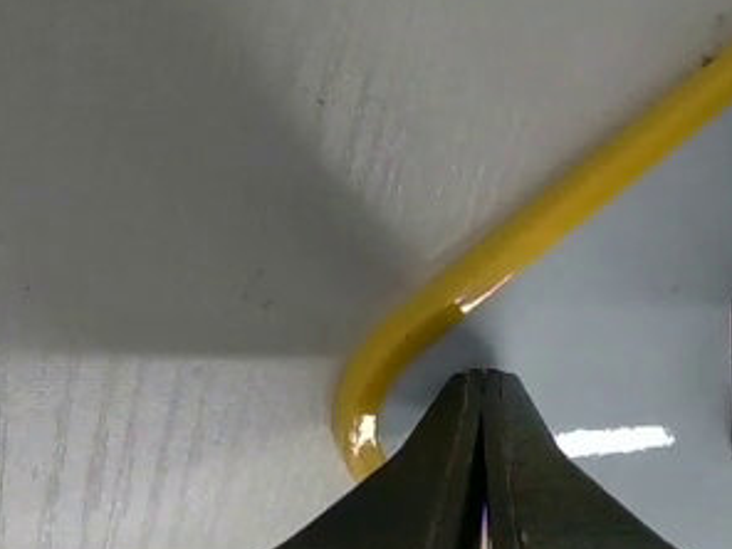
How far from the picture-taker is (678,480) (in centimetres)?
18.7

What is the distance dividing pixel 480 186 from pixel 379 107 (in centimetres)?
2.0

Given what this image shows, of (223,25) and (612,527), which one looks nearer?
(612,527)

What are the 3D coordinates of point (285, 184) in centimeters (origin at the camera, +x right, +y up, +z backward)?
(-1.0, 1.1, -12.5)

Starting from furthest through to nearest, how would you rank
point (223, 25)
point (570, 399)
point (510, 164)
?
point (570, 399), point (510, 164), point (223, 25)

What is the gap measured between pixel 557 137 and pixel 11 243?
7.2 centimetres

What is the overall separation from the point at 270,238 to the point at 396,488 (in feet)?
0.14

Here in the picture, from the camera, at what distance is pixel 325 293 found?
5.34 inches

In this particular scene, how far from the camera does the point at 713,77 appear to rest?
0.14 m

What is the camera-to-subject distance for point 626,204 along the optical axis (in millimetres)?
146

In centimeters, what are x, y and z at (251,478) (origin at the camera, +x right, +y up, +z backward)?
(-1.7, -3.0, -14.7)

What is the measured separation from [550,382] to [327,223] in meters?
0.05

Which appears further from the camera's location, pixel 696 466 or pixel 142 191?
pixel 696 466

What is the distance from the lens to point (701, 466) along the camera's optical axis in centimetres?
18.8

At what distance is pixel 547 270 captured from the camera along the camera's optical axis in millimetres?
147

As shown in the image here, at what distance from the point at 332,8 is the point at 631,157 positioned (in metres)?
0.05

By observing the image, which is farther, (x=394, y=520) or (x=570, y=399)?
(x=570, y=399)

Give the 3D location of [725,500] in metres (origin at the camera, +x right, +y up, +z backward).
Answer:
(0.076, -0.048, -0.198)

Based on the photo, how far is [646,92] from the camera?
138 mm

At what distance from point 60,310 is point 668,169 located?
0.09 metres

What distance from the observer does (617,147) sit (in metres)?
0.14

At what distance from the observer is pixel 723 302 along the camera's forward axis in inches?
6.53

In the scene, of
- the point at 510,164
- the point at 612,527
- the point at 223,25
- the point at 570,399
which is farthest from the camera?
the point at 570,399
